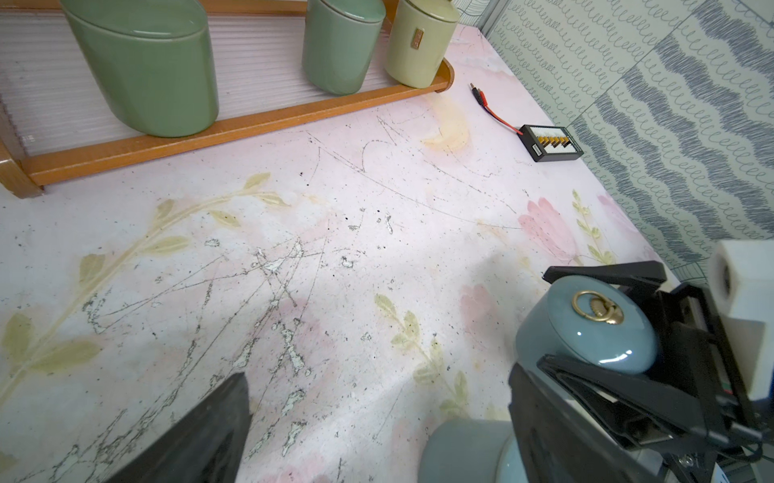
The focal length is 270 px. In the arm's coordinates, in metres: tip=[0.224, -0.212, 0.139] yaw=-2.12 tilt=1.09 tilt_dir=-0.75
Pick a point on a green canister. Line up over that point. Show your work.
Green canister: pixel (425, 19)
Where the gripper would land: (317, 406)
Gap right in the image ≈ 0.061 m
Gap up in the image ≈ 0.368 m
Image right, in the arm's axes = (cos(yaw), sin(yaw)) = (cos(-2.12), sin(-2.12)) = (-0.522, -0.853)
Image up, in the arm's axes = (-sin(yaw), cos(yaw)) = (0.853, -0.522)
Move = gap right * image right + gap up * image up = 0.061 * (-0.522, -0.853) + 0.368 * (0.853, -0.522) = (0.282, -0.244) m
New position = tip + move = (0.224, -0.212) + (0.282, -0.244) = (0.506, -0.456) m
Length of the move = sqrt(0.282^2 + (-0.244)^2) = 0.373 m
Lined up before the move (within 0.02 m)? 0.373 >= 0.02, so no
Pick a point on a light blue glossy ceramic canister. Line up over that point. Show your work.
Light blue glossy ceramic canister: pixel (584, 323)
Where the gripper would land: (317, 406)
Gap right in the image ≈ 0.171 m
Gap up in the image ≈ 0.047 m
Image right, in the arm's axes = (cos(yaw), sin(yaw)) = (cos(-2.12), sin(-2.12)) = (-0.522, -0.853)
Image up, in the arm's axes = (-sin(yaw), cos(yaw)) = (0.853, -0.522)
Move = gap right * image right + gap up * image up = 0.171 * (-0.522, -0.853) + 0.047 * (0.853, -0.522) = (-0.049, -0.170) m
New position = tip + move = (0.224, -0.212) + (-0.049, -0.170) = (0.175, -0.382) m
Length of the move = sqrt((-0.049)^2 + (-0.170)^2) = 0.177 m
Lined up before the move (within 0.02 m)? 0.177 >= 0.02, so no
